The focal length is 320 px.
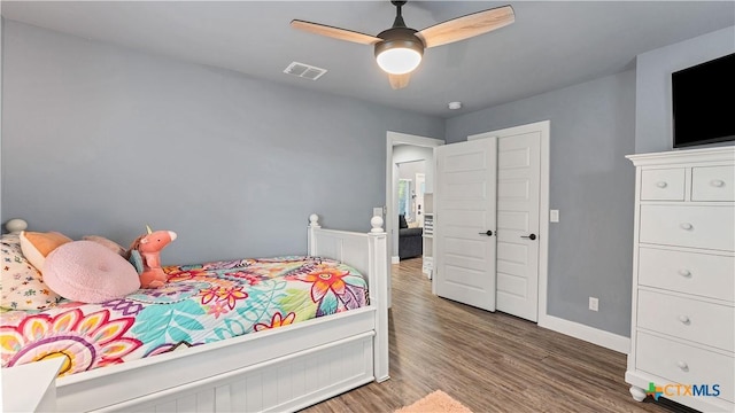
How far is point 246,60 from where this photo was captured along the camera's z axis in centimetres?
255

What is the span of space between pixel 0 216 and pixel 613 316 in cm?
455

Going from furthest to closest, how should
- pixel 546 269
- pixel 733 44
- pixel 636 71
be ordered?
pixel 546 269
pixel 636 71
pixel 733 44

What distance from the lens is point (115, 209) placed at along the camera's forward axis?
234cm

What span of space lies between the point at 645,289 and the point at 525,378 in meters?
0.98

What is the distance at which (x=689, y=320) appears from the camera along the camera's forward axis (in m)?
1.86

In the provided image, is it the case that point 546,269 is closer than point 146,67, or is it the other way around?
point 146,67

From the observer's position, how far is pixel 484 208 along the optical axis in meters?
3.68

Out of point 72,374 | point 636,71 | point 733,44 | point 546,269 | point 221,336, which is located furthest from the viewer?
point 546,269

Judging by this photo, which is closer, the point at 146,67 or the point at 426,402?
the point at 426,402

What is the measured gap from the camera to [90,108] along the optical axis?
225cm

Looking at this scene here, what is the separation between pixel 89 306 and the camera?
4.92 ft

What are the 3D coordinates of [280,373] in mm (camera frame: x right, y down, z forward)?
(-513, 988, 1920)

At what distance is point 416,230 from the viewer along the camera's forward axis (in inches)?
277

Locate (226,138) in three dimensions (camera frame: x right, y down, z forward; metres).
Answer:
(-1.20, -0.59, 2.78)

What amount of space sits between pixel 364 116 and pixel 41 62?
256 centimetres

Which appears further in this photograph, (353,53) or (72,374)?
(353,53)

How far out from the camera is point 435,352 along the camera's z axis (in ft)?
8.82

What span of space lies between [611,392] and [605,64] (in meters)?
2.42

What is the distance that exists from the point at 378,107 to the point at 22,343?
10.8 ft

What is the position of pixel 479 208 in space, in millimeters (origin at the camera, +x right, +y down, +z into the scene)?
(1285, 20, 3727)

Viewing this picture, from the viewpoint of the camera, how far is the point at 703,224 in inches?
71.8

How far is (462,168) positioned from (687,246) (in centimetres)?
227
